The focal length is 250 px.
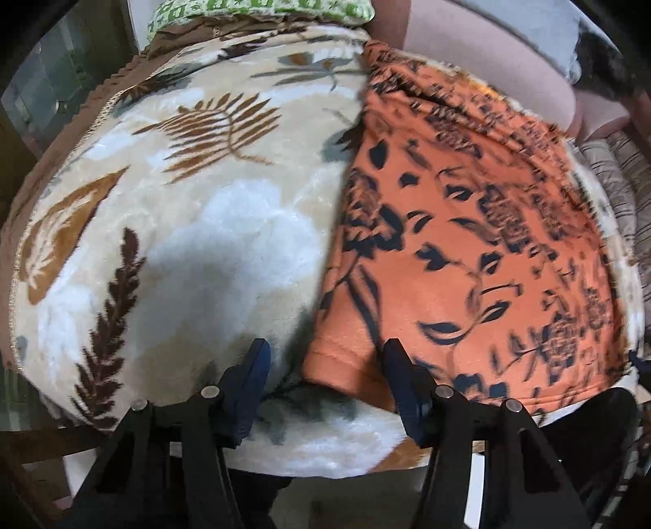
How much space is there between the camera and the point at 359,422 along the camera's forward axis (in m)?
0.12

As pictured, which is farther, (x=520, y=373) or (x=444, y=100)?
(x=444, y=100)

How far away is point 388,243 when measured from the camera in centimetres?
14.8

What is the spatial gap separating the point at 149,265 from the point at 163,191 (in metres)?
0.06

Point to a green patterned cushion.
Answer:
(260, 8)

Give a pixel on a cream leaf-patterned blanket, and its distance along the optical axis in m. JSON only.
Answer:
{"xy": [212, 227], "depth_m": 0.141}

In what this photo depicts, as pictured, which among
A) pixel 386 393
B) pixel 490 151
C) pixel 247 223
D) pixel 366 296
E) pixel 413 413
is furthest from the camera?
pixel 490 151

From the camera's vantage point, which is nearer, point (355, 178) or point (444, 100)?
point (355, 178)

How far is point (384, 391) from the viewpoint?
0.10 metres

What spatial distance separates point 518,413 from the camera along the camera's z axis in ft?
0.17

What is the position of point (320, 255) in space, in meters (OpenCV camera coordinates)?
(-0.002, -0.014, 0.141)

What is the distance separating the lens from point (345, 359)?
0.331ft

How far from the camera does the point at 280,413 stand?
118 millimetres

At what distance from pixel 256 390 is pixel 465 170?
0.23 metres

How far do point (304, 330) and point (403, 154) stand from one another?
0.15 m

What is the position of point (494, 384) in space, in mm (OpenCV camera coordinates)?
(114, 70, 128)

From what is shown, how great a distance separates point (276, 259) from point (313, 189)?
0.05 metres

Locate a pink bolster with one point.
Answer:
[480,53]

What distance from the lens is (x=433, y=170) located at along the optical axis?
0.17 m

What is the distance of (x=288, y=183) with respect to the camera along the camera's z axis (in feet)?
0.51
